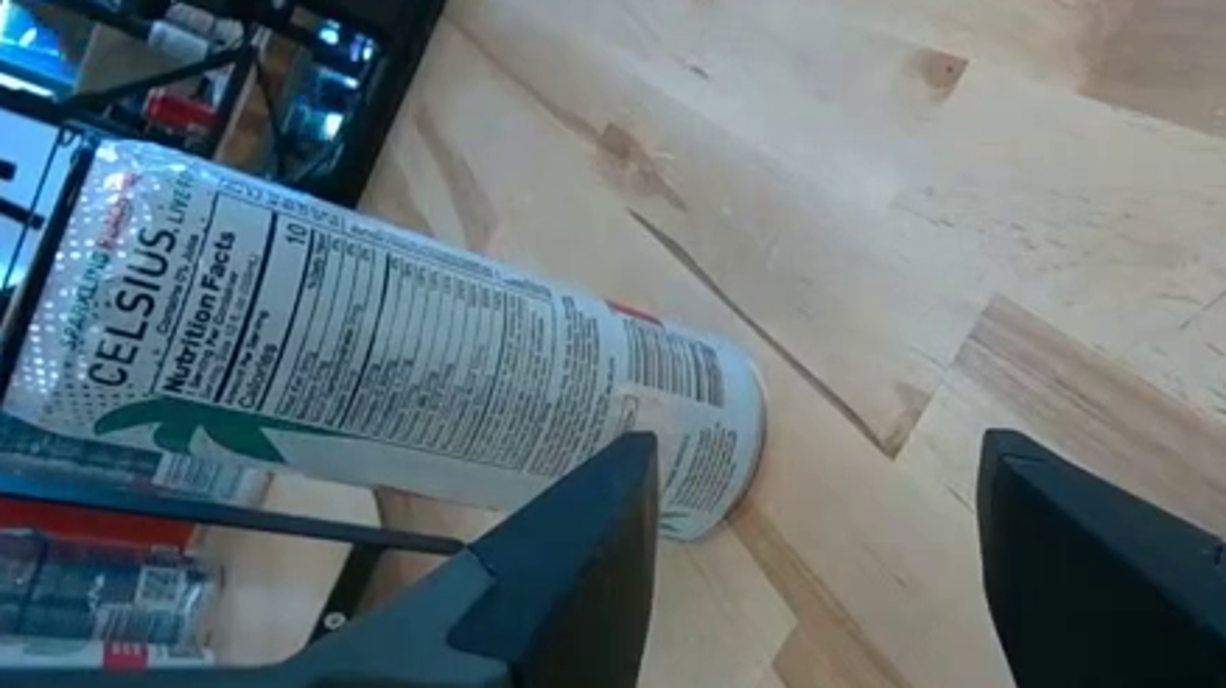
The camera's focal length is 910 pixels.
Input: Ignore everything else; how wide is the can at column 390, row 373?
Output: 0.053 m
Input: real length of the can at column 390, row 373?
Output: 0.153 m
